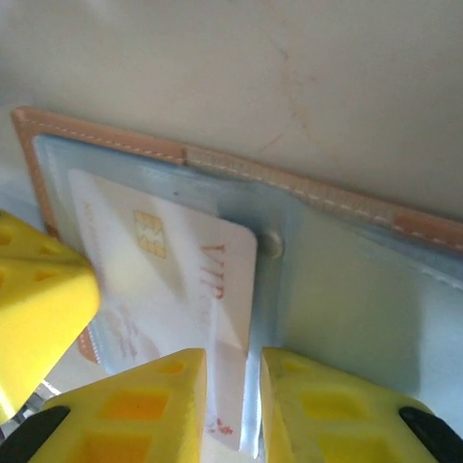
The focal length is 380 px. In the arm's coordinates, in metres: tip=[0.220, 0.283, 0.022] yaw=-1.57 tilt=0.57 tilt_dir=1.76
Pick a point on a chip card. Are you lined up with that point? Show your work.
Chip card: pixel (177, 280)
Spot straight below the gripper: (240, 358)
Error right in the image ≈ -0.019 m
Error up in the image ≈ 0.018 m
Image right, in the arm's axes = (cos(yaw), sin(yaw)) = (cos(-1.57), sin(-1.57)) = (0.001, -1.000)
Image up, in the arm's axes = (-sin(yaw), cos(yaw)) = (1.000, 0.001)
Move = error right · image right + error up · image up = -0.019 · (0.001, -1.000) + 0.018 · (1.000, 0.001) = (0.018, 0.019) m
New position = tip + move = (0.220, 0.283) + (0.018, 0.019) = (0.238, 0.302) m
Length of the move = √(0.018² + 0.019²) = 0.026 m
Lined up (within 0.02 m)? 0.026 ≥ 0.02, so no
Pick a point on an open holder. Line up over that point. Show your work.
Open holder: pixel (404, 227)
Spot straight below the gripper: (240, 358)
Error right in the image ≈ 0.028 m
Error up in the image ≈ 0.046 m
Image right, in the arm's axes = (cos(yaw), sin(yaw)) = (cos(-1.57), sin(-1.57)) = (0.001, -1.000)
Image up, in the arm's axes = (-sin(yaw), cos(yaw)) = (1.000, 0.001)
Move = error right · image right + error up · image up = 0.028 · (0.001, -1.000) + 0.046 · (1.000, 0.001) = (0.046, -0.028) m
New position = tip + move = (0.220, 0.283) + (0.046, -0.028) = (0.266, 0.255) m
Length of the move = √(0.046² + (-0.028)²) = 0.054 m
Already lined up (within 0.02 m)? 0.054 ≥ 0.02, so no
